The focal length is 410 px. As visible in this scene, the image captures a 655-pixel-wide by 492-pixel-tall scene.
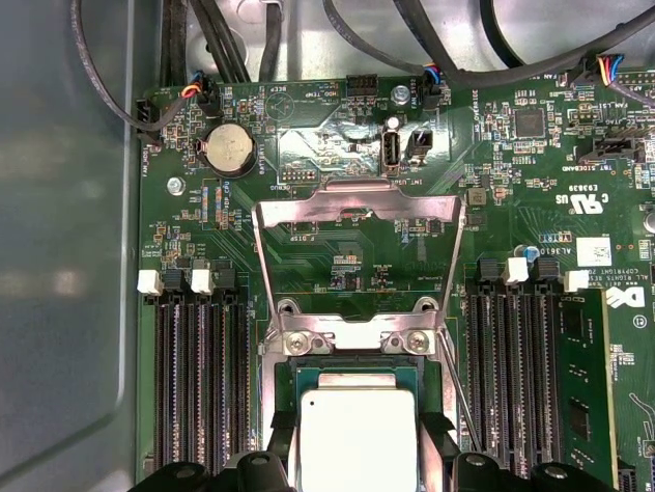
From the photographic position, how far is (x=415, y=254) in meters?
0.17

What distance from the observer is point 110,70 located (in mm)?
158

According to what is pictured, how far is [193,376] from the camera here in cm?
16.3

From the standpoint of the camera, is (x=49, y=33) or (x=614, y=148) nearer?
(x=49, y=33)

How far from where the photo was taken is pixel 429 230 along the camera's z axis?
16.5cm

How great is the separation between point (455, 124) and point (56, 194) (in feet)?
0.49

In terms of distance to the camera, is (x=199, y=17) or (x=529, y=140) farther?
(x=199, y=17)

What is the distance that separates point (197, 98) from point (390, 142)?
7.7 centimetres

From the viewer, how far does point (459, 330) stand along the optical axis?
0.16 m

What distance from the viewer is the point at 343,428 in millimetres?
145

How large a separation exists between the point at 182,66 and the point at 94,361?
0.14 m

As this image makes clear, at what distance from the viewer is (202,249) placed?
0.17 m

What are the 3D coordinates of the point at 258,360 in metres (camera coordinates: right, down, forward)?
(-0.028, 0.046, 0.163)

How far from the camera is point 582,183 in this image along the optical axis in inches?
6.44

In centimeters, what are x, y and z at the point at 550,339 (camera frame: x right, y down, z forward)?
(8.5, 3.6, 15.5)

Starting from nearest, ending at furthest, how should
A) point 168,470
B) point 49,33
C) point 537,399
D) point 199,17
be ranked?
1. point 168,470
2. point 49,33
3. point 537,399
4. point 199,17

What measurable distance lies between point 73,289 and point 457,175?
0.484ft

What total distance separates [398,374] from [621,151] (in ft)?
0.40

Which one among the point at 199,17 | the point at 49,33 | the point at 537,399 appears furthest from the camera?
the point at 199,17

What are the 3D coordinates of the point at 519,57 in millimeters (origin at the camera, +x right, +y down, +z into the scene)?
(86, -84, 182)

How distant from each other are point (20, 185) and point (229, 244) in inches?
2.91

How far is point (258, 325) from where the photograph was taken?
16.5 cm
